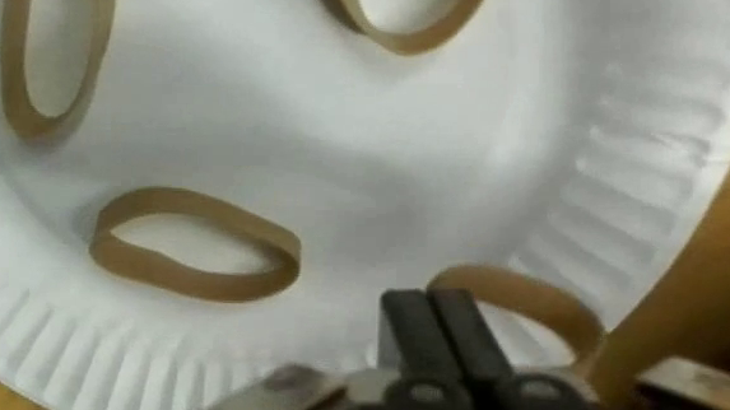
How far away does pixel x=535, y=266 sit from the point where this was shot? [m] ~0.23 metres
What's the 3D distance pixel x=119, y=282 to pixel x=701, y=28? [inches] ~6 inches
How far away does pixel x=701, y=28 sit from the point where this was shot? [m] ~0.20 metres
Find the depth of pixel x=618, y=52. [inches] ~8 inches
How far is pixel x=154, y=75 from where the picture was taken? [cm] ~22 centimetres
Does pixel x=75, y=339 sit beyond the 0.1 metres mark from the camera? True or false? true
